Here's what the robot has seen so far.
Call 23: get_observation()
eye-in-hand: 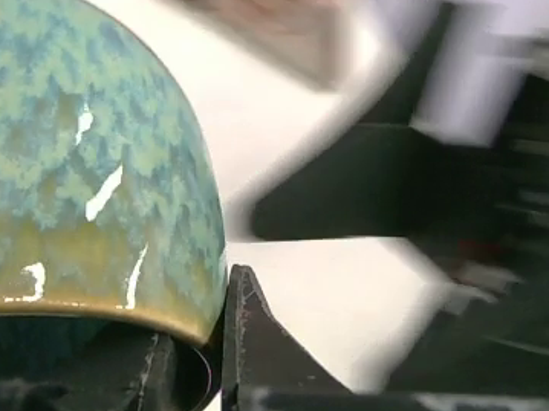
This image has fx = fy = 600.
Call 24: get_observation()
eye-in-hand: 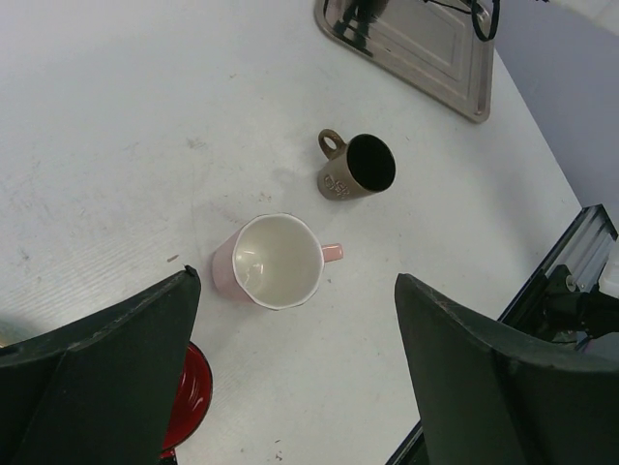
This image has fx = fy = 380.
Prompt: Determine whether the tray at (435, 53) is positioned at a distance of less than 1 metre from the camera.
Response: Yes

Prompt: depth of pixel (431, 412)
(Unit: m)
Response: About 0.104 metres

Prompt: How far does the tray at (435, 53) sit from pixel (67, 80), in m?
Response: About 0.539 metres

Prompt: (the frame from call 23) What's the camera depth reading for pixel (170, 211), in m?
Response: About 0.101 metres

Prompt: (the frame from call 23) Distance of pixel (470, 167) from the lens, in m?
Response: About 0.238 metres

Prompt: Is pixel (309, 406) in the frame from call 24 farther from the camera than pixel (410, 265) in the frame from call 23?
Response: No

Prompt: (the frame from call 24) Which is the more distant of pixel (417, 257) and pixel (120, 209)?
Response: Pixel (417, 257)

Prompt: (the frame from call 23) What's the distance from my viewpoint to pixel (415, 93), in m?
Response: About 0.231 metres

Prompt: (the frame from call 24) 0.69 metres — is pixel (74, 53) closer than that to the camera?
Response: Yes

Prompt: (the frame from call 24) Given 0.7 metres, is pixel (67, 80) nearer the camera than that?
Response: Yes

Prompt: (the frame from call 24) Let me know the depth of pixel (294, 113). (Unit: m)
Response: About 0.484 metres

